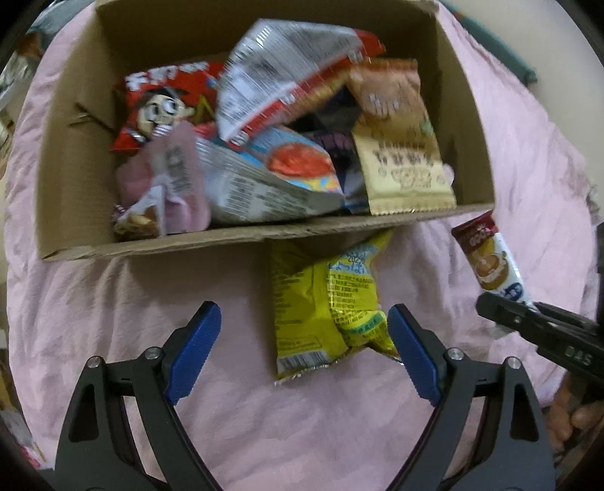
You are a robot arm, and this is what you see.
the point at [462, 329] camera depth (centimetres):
17.0
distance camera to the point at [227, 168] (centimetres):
10.6
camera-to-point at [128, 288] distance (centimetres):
13.4
